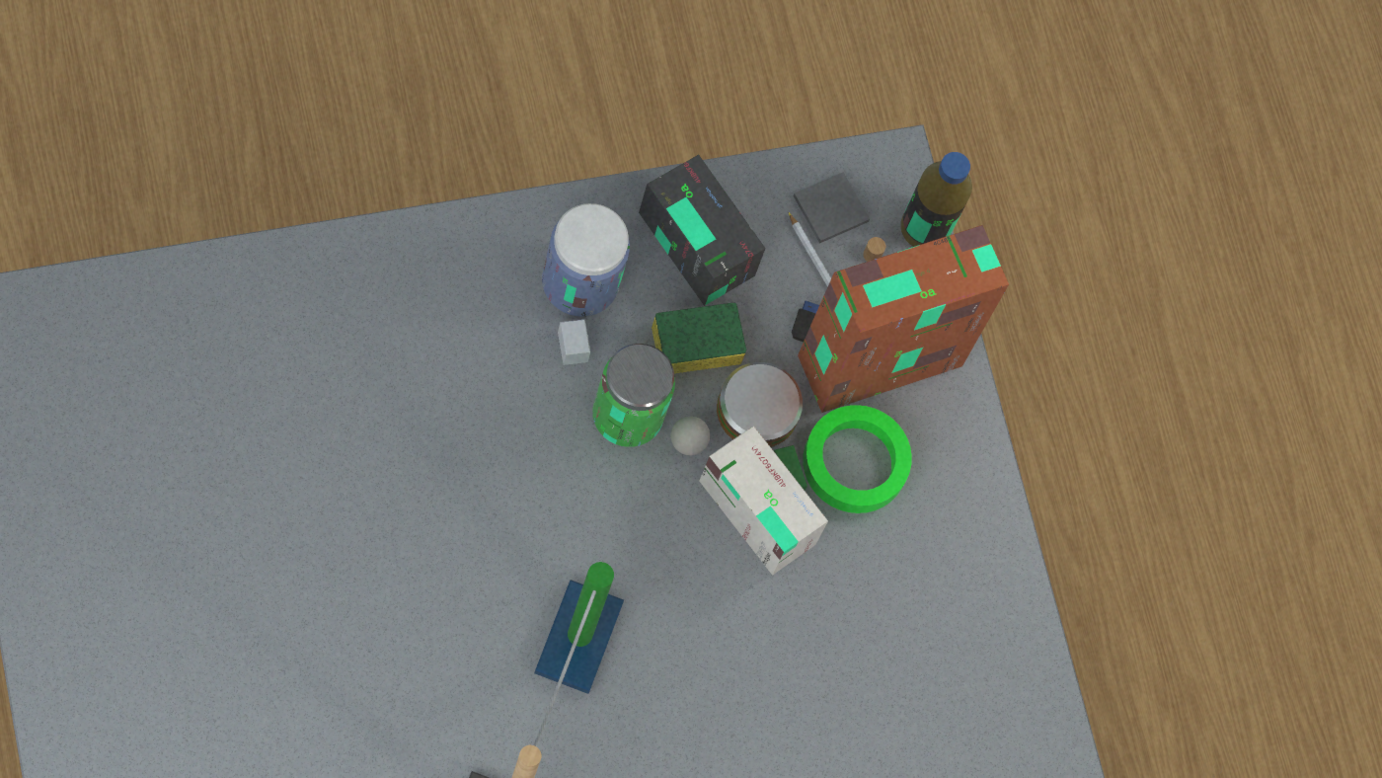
the tile located at <831, 207> depth value: 3.54 m.
the box located at <701, 230> distance from lens: 3.44 m.
range to the sponge located at <700, 337>: 3.43 m.
pixel <783, 136> depth (from camera): 4.36 m.
